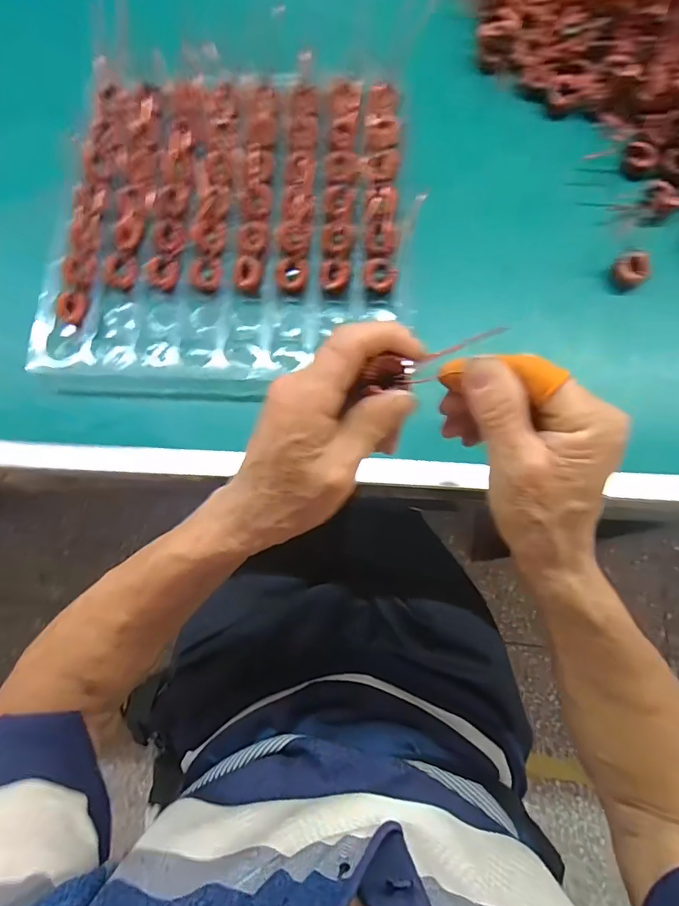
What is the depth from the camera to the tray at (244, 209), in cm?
37.5
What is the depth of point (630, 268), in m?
0.352
